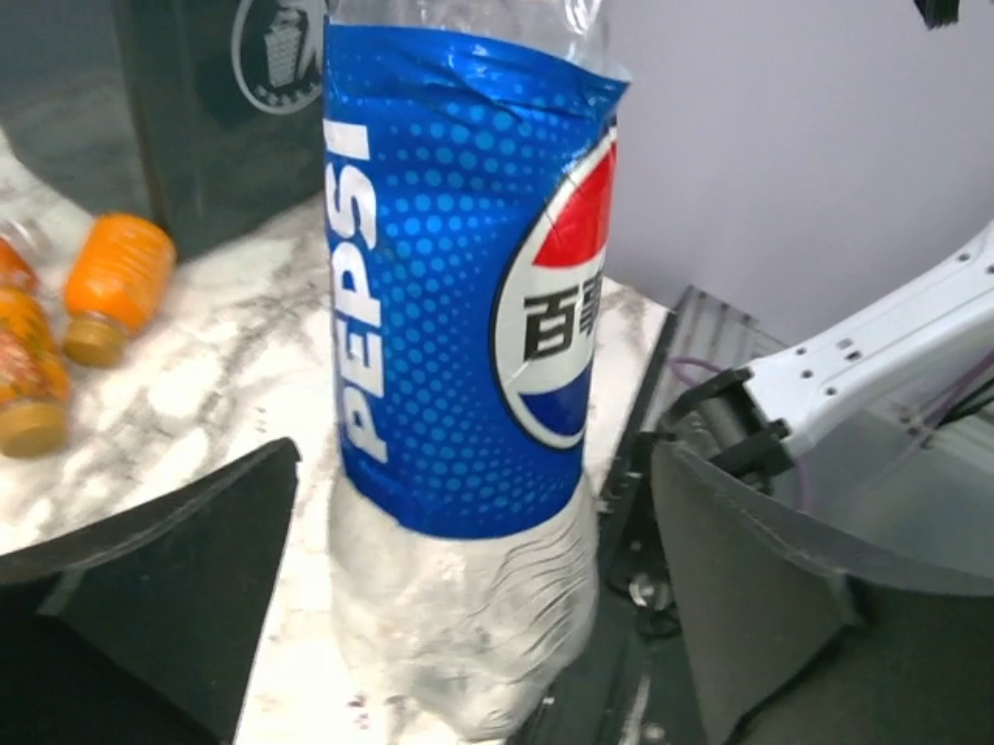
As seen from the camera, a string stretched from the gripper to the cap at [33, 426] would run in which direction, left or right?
left
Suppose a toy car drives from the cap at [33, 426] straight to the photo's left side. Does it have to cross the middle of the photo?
no
